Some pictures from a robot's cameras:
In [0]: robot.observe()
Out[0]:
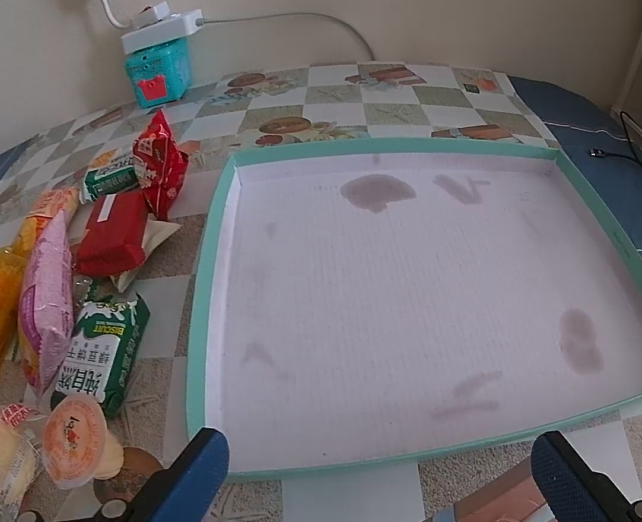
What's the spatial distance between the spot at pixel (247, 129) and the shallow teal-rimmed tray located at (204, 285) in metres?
0.232 metres
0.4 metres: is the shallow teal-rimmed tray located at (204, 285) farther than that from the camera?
no
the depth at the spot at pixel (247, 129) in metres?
0.370 metres
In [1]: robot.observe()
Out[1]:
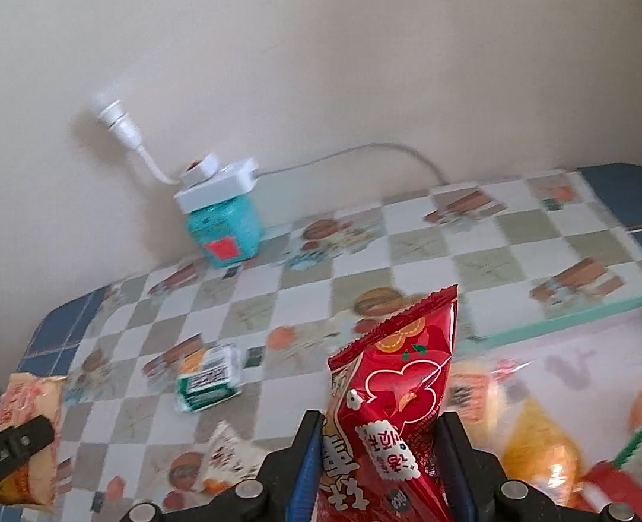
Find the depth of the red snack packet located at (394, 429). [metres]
0.089 metres
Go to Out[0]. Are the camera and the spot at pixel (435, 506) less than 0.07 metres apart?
no
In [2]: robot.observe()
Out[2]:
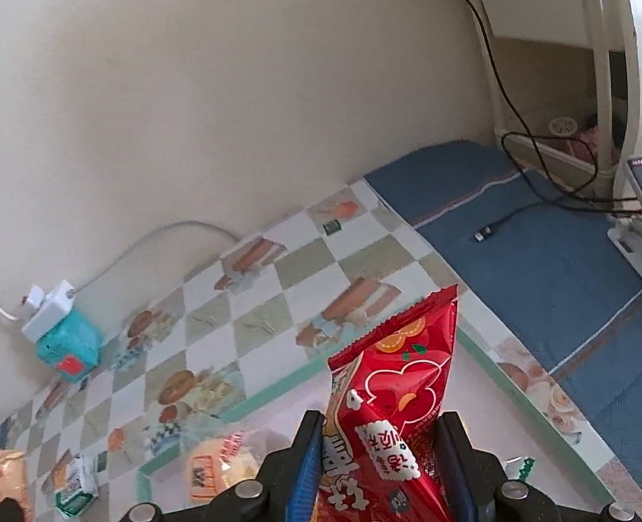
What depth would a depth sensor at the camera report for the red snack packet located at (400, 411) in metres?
0.097 metres
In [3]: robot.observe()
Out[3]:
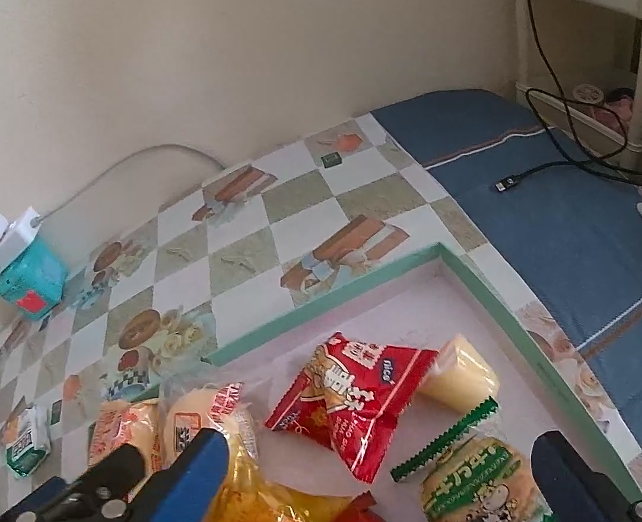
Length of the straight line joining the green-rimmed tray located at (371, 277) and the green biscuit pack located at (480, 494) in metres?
0.148 metres
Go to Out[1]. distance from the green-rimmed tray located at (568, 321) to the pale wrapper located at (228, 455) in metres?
0.294 metres
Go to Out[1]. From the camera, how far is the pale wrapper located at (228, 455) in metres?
0.254 metres
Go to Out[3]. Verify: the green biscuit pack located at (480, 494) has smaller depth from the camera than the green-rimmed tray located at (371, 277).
yes
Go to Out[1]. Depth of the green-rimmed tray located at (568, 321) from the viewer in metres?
0.238 metres
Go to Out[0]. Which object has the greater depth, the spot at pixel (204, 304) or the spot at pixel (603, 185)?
the spot at pixel (603, 185)
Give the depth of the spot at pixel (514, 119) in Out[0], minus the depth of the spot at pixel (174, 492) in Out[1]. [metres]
0.116 metres
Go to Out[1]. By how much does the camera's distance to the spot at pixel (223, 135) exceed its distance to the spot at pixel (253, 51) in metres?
0.067 metres
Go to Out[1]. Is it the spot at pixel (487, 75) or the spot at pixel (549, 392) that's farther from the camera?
the spot at pixel (487, 75)
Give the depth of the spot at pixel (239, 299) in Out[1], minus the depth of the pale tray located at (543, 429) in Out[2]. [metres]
0.276 metres
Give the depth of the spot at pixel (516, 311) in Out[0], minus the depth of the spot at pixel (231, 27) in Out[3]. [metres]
-0.152 metres
